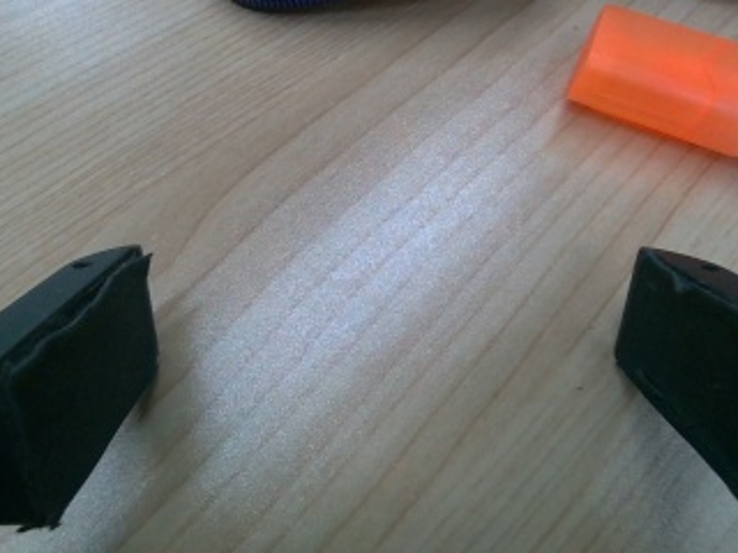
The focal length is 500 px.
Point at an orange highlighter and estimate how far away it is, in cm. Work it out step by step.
Position in the image: (693, 86)
Edge pixels: (703, 147), (737, 41)
Apparent size = √((737 − 703)² + (147 − 41)²) = 111 px
True size ≈ 2.4 cm
Distance from the camera = focal length × true size / apparent size = 500 × 2.4 / 111 = 10.8 cm
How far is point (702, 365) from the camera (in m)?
0.072
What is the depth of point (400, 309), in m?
0.102
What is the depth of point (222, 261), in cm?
10.6
